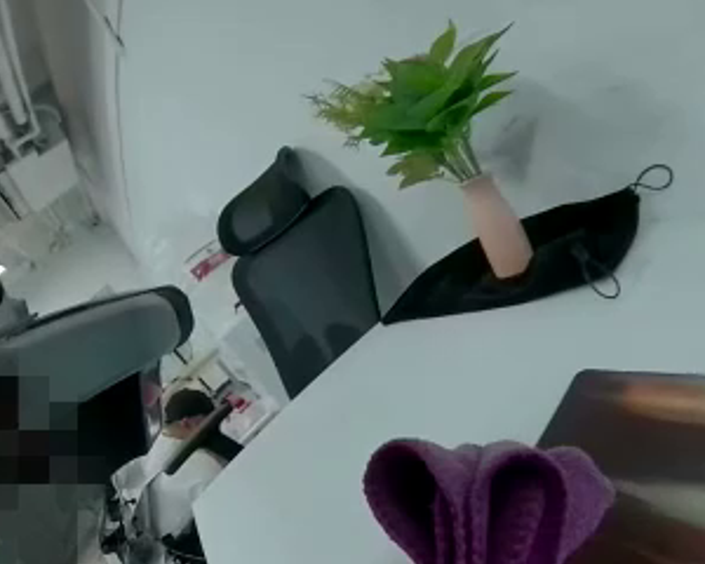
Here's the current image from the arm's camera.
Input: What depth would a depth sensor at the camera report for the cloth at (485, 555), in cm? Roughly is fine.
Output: 6
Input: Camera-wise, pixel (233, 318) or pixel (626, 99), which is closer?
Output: pixel (626, 99)
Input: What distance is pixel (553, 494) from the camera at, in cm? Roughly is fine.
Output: 7
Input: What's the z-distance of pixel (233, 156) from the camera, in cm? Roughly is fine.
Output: 116
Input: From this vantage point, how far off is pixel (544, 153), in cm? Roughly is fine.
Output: 46
